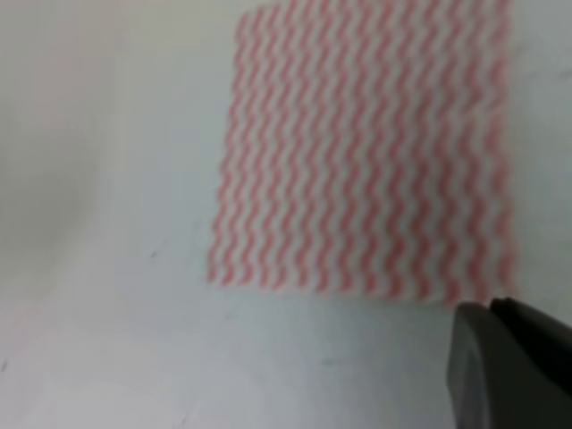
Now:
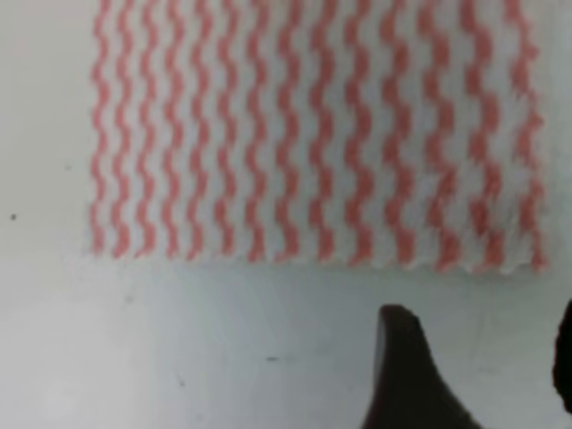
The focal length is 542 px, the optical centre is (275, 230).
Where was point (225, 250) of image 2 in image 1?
[300, 284]
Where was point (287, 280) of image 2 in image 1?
[340, 306]
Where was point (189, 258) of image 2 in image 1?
[275, 288]
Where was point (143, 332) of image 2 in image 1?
[235, 340]
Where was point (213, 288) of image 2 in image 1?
[288, 310]
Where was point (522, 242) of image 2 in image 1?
[499, 289]
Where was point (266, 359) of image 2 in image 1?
[320, 362]
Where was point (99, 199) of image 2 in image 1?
[217, 245]
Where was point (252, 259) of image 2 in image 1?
[318, 291]
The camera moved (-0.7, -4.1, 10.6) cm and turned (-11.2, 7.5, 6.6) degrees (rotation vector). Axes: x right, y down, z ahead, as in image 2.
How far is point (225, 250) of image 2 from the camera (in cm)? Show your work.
Same point in image 1: (300, 284)
Lens distortion: small
With the camera's turn undone = (300, 284) rotated by (11.2, -7.5, -6.6) degrees = (229, 179)
Parallax in y = 179 - 250 = -71 px
Pixels from centre = 179 - 230 = -51 px
Depth = (focal length * move down - pixels from centre * move ahead) / parallax = (542 * (-4.1) - (-51) * 10.6) / (-71) = (-2222.2 - (-540.6)) / (-71) = -1681.6 / (-71) = 23.7 cm
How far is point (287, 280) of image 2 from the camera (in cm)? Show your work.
Same point in image 1: (340, 306)
Lens distortion: small
With the camera's turn undone = (340, 306) rotated by (11.2, -7.5, -6.6) degrees = (271, 196)
Parallax in y = 196 - 280 = -84 px
Pixels from centre = 196 - 230 = -34 px
Depth = (focal length * move down - pixels from centre * move ahead) / parallax = (542 * (-4.1) - (-34) * 10.6) / (-84) = (-2222.2 - (-360.4)) / (-84) = -1861.8 / (-84) = 22.2 cm
